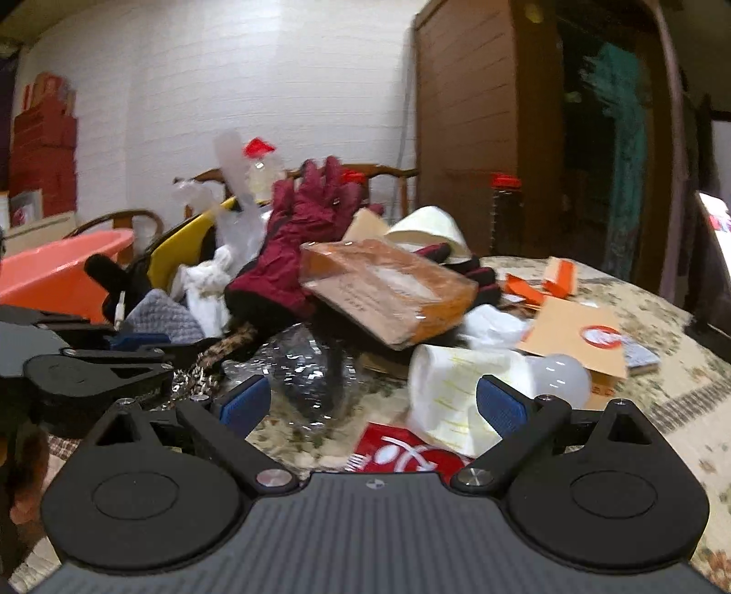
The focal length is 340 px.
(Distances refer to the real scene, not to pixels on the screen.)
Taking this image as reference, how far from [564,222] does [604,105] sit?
0.464 m

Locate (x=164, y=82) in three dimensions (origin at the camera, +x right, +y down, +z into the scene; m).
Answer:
(-0.981, -0.994, 1.124)

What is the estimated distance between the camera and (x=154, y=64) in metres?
1.079

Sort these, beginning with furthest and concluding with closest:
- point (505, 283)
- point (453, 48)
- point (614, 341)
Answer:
point (453, 48) → point (505, 283) → point (614, 341)

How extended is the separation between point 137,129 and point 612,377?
6.034ft

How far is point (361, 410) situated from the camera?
22.2 cm

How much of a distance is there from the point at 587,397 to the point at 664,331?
0.256 m

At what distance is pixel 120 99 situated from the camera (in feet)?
3.630

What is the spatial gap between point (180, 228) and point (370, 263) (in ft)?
0.608

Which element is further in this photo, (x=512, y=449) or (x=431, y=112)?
(x=431, y=112)

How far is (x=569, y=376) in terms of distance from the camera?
18.3 centimetres

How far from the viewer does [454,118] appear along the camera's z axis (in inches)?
44.28

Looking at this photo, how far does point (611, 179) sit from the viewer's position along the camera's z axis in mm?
923

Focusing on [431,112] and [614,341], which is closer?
[614,341]

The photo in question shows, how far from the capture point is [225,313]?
0.270 meters

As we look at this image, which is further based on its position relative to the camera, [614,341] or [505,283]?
[505,283]

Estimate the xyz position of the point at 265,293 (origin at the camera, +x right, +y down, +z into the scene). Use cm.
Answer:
(-8.5, -0.3, 25.2)

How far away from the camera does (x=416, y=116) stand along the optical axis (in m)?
1.452

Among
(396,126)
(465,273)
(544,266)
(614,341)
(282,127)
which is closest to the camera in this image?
(614,341)

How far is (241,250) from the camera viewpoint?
0.977ft

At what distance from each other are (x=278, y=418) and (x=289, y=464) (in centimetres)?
4.2

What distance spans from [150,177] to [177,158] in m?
0.167

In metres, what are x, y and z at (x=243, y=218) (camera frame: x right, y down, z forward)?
(-0.122, -0.073, 0.293)
